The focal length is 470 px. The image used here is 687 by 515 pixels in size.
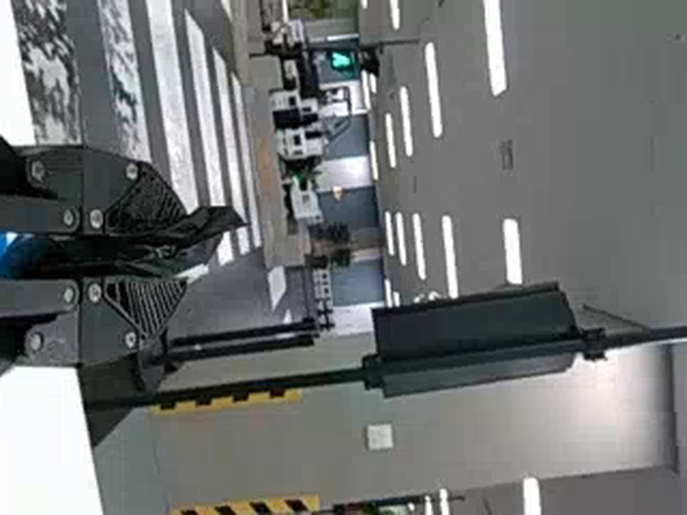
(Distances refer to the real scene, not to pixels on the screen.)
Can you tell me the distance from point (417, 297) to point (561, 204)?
5.850 metres

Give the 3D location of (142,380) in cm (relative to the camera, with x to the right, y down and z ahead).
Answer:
(-95.6, 58.9, 218.8)

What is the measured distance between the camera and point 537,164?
11.405 feet

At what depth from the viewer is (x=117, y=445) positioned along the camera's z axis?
1937 mm

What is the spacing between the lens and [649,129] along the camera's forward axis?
2273mm

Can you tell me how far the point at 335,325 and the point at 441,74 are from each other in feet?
26.609

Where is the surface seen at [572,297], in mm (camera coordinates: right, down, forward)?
(1575, 274, 3229)

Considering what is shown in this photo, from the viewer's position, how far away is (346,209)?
40.165ft

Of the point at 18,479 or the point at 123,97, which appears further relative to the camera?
the point at 123,97

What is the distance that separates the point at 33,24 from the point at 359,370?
175.4 cm

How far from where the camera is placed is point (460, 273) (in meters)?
5.972

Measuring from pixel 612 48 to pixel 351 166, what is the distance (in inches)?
384.58

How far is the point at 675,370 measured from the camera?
230.8cm

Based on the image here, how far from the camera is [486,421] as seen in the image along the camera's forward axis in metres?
2.336

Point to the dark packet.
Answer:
(220, 224)

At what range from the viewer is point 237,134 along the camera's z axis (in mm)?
5442

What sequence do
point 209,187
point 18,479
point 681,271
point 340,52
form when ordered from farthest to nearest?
point 340,52 > point 209,187 > point 681,271 > point 18,479

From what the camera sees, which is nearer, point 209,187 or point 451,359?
point 451,359
